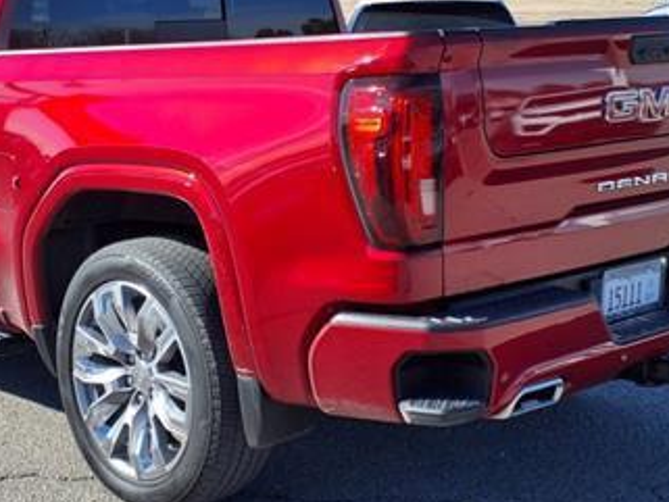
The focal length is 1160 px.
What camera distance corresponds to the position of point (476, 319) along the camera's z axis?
3.06 meters

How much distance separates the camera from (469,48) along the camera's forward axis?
3010 mm

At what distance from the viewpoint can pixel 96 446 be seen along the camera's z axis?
394 cm

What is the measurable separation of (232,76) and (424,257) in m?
0.76

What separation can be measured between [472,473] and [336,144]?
166 cm

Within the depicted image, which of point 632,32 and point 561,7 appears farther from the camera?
point 561,7

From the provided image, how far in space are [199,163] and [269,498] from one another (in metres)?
1.28

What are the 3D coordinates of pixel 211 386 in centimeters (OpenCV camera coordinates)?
(-37, 41, 349)

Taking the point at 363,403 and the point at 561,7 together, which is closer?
the point at 363,403

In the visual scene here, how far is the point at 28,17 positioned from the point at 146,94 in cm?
107

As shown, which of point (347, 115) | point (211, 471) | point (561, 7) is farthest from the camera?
point (561, 7)

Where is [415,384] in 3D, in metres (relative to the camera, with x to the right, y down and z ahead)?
(0.21, 0.35, 3.16)

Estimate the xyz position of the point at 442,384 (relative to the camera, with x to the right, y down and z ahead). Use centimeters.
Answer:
(29, 36, 318)

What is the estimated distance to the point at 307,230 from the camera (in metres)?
3.11

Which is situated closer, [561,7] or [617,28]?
[617,28]

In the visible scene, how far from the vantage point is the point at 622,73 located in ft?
11.2

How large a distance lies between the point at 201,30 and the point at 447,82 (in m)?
2.10

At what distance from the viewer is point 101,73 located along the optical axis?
11.9 ft

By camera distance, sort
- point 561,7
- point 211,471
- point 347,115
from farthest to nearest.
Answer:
point 561,7
point 211,471
point 347,115

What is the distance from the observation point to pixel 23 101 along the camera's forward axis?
387cm

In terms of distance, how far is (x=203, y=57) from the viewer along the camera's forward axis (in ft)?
10.9

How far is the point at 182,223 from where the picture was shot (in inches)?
150

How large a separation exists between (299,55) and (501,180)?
63 cm
